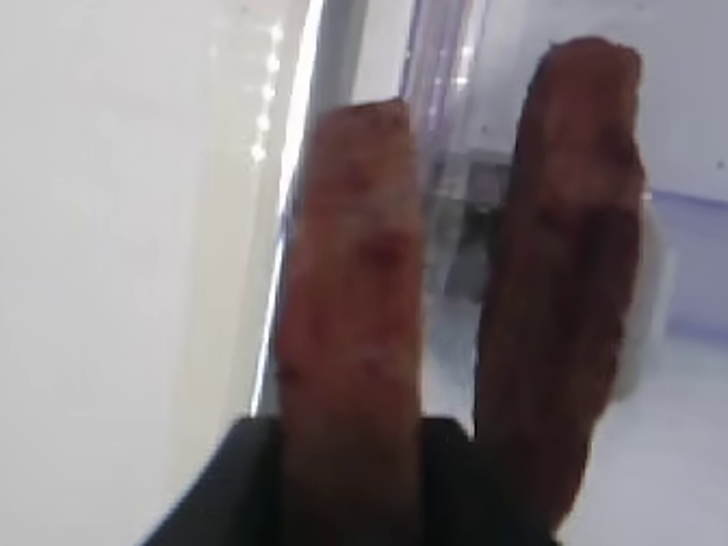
Query: Camera-to-spot at (586, 449) range?
[1] 12 inches
[2] 22 inches
[3] 6 inches
[4] 41 inches
Result: 3
Query: Can you tell if the dark-brown meat patty at (352, 261) is more than 9 inches away from the camera?
[1] Yes
[2] No
Result: 2
Query: Based on this photo, what's the distance between the dark-brown meat patty at (352, 261) and the spot at (122, 391)?
[1] 13 inches
[2] 7 inches
Result: 2
Query: Is the spot at (310, 85) less than 20 inches from the camera?
[1] Yes
[2] No
Result: 1
Query: I want to know how far the spot at (122, 391) is from the camera.
[1] 18 inches
[2] 6 inches
[3] 10 inches
[4] 31 inches
Result: 3
Query: From the camera's point of view, is the spot at (115, 471) more than 20 inches away?
[1] No
[2] Yes
Result: 1
